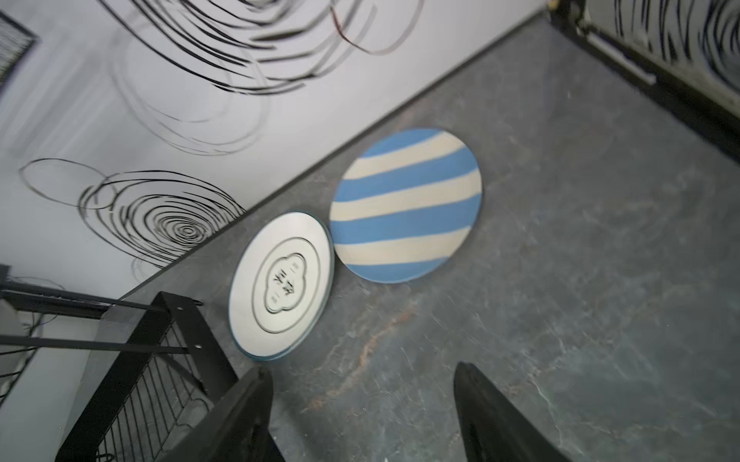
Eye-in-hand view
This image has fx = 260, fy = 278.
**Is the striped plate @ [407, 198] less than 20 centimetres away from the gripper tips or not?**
no

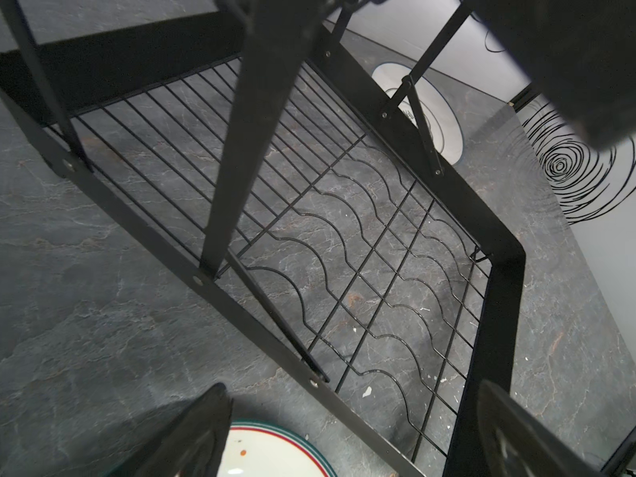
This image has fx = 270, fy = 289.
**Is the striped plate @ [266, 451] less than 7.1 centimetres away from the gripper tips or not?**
no

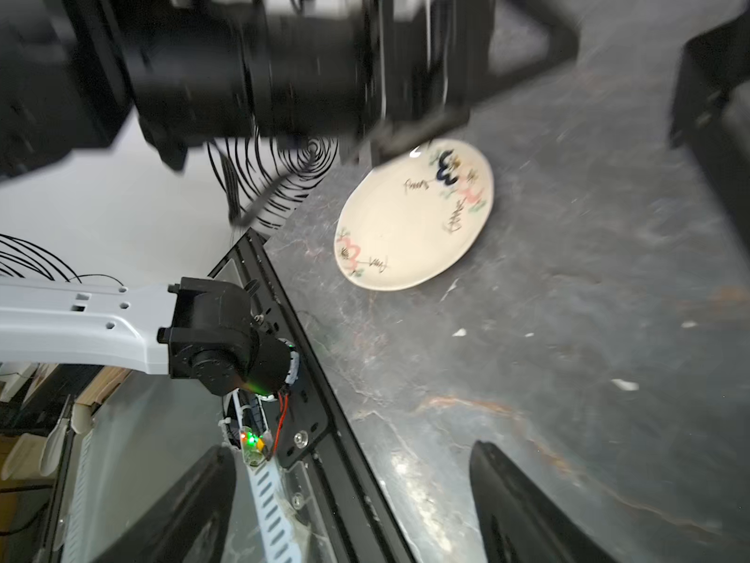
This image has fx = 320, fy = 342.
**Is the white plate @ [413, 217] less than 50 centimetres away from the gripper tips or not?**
yes

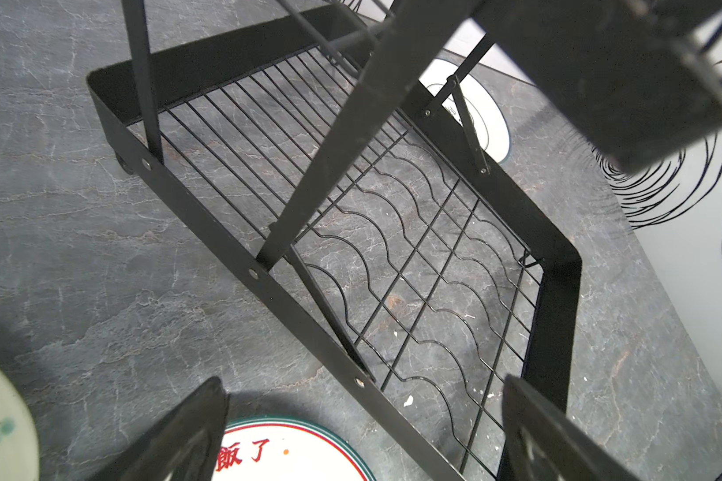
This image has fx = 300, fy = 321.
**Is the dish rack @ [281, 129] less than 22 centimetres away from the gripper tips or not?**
no

